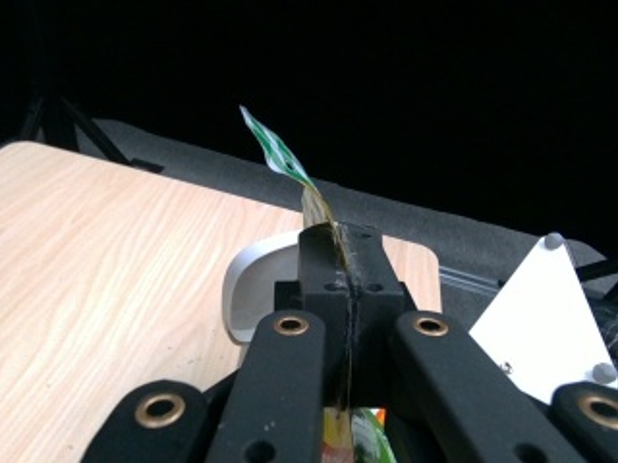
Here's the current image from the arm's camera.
Pixel 126,211 appears at a camera distance of 49.9 centimetres.
Seen from the camera, pixel 95,421 lies at a depth of 31.1 centimetres.
Between pixel 89,240 and pixel 555,294, the lens is nearest to pixel 555,294.
Checking pixel 506,224 against pixel 369,288, the farther from the camera turns out to be pixel 506,224.
